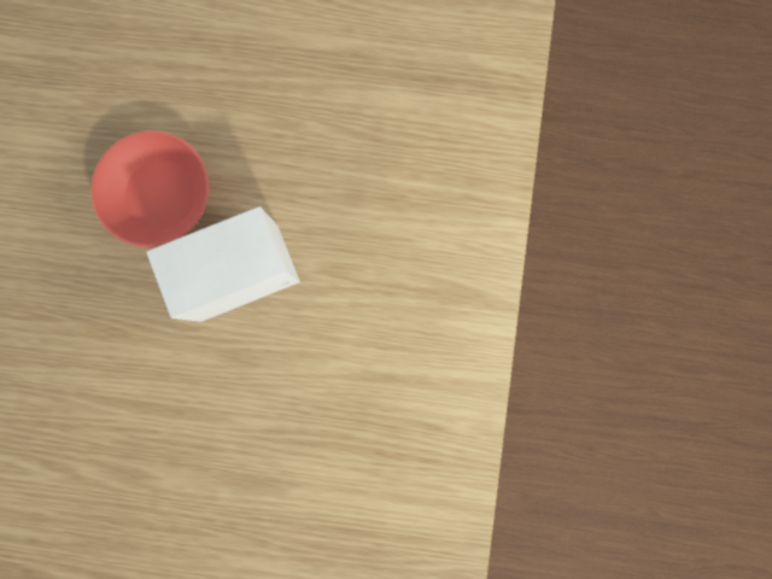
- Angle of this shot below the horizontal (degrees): 85
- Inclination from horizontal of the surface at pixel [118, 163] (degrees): 52
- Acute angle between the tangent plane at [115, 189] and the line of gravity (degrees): 43
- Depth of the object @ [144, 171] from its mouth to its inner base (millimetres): 29
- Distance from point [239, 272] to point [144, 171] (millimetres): 199
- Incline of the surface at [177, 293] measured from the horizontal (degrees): 0
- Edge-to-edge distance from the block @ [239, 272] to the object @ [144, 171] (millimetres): 16
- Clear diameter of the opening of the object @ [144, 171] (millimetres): 119
